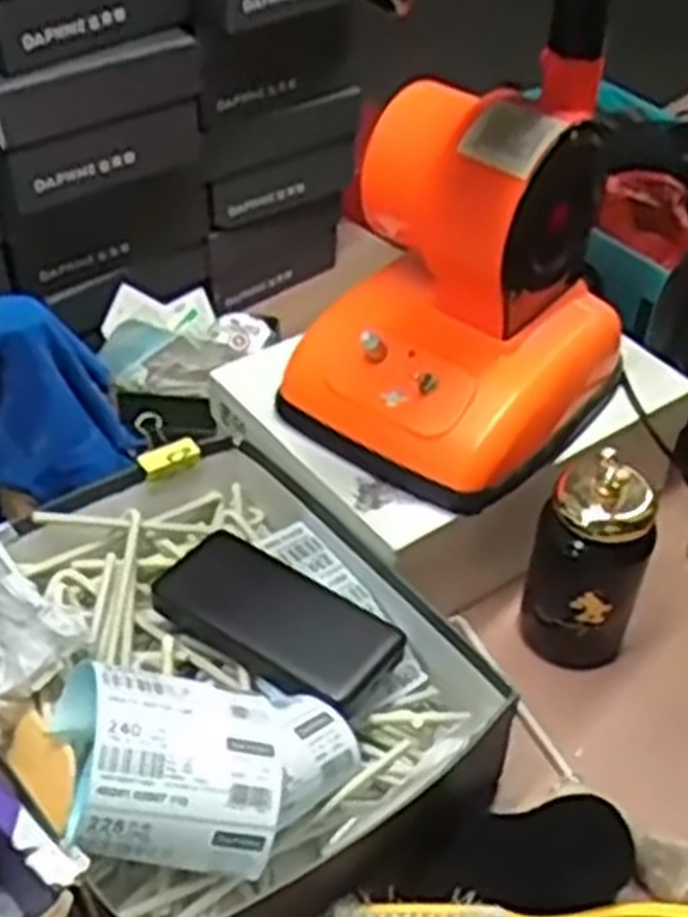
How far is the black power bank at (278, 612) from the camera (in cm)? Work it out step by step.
Edges: (173, 564), (377, 681)
Physical size: about 14.9 cm
Size in the image = sqrt((377 - 173)^2 + (681 - 564)^2) = 235 px
Focal length: about 1120 px
Depth = focal length * physical size / size in the image = 1120 * 14.9 / 235 = 71.0 cm
